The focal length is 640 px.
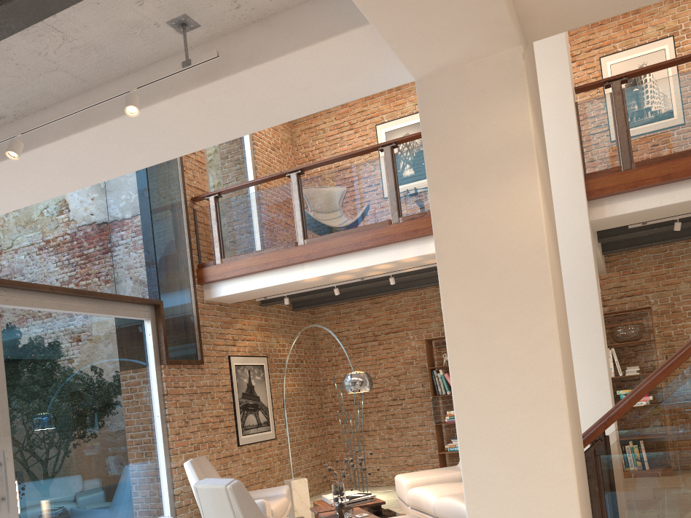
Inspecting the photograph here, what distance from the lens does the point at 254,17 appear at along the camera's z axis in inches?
112

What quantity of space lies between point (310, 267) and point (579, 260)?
2.93 metres

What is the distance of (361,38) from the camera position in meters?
2.73

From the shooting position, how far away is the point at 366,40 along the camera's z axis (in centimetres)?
275

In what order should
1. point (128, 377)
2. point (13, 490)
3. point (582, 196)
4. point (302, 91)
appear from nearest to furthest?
1. point (302, 91)
2. point (13, 490)
3. point (582, 196)
4. point (128, 377)

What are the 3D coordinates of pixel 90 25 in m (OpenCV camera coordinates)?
(-1.02, -0.91, 2.77)

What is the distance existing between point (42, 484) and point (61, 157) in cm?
334

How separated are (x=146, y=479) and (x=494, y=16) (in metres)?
5.77

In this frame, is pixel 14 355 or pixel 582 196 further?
pixel 582 196

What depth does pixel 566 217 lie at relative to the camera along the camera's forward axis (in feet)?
20.1

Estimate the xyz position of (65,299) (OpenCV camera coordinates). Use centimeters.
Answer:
(-265, 38, 607)

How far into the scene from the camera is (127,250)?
7478 millimetres

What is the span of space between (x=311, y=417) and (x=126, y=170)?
6742mm

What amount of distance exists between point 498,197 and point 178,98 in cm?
149

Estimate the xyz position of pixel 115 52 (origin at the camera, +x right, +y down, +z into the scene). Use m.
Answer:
(-0.99, -0.87, 2.97)

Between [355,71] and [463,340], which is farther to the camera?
[355,71]

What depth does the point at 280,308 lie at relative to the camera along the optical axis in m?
9.63

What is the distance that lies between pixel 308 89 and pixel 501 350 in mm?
1487

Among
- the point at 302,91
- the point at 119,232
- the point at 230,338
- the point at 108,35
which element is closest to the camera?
the point at 108,35

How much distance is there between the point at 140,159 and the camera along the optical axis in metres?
3.64

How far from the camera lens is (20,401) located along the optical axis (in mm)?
5417

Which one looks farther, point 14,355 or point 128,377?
point 128,377

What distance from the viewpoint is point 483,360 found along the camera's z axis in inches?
99.9
